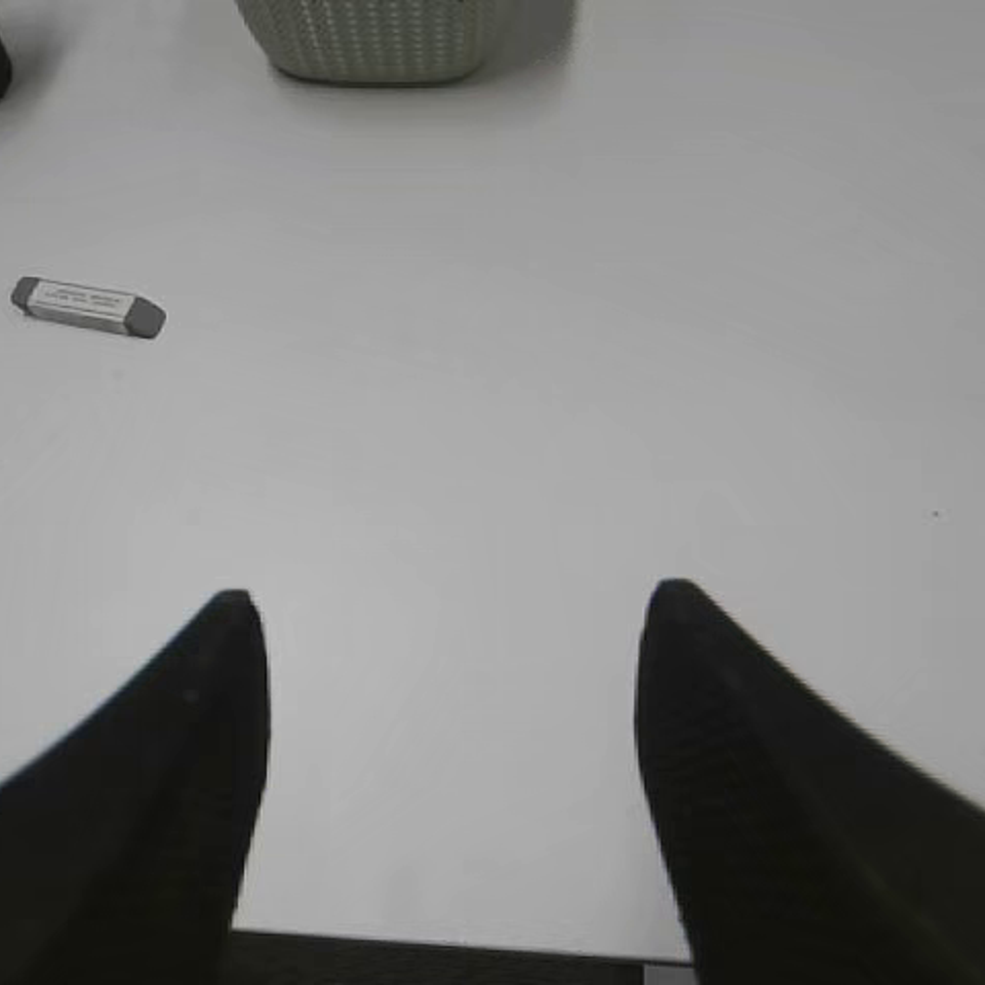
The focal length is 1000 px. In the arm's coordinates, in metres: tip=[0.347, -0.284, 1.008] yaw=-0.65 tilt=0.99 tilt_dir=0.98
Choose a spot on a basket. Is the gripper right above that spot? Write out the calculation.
Basket: pixel (382, 37)
Going straight down, the gripper lands at: (505, 926)
Error right in the image ≈ -0.044 m
Error up in the image ≈ 0.384 m
Image right, in the arm's axes = (cos(yaw), sin(yaw)) = (cos(-0.65), sin(-0.65)) = (0.796, -0.605)
Image up, in the arm's axes = (-sin(yaw), cos(yaw)) = (0.605, 0.796)
Move = error right · image right + error up · image up = -0.044 · (0.796, -0.605) + 0.384 · (0.605, 0.796) = (0.197, 0.332) m
Goal = tip + move = (0.347, -0.284) + (0.197, 0.332) = (0.544, 0.048) m
Length of the move = √(0.197² + 0.332²) = 0.386 m
Lined up (within 0.02 m)? 0.386 ≥ 0.02, so no
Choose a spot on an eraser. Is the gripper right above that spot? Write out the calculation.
Eraser: pixel (89, 306)
Going straight down, the gripper lands at: (505, 926)
Error right in the image ≈ -0.171 m
Error up in the image ≈ 0.247 m
Image right, in the arm's axes = (cos(yaw), sin(yaw)) = (cos(-0.65), sin(-0.65)) = (0.796, -0.605)
Image up, in the arm's axes = (-sin(yaw), cos(yaw)) = (0.605, 0.796)
Move = error right · image right + error up · image up = -0.171 · (0.796, -0.605) + 0.247 · (0.605, 0.796) = (0.013, 0.300) m
Goal = tip + move = (0.347, -0.284) + (0.013, 0.300) = (0.360, 0.016) m
Length of the move = √(0.013² + 0.300²) = 0.300 m
Lined up (within 0.02 m)? 0.300 ≥ 0.02, so no
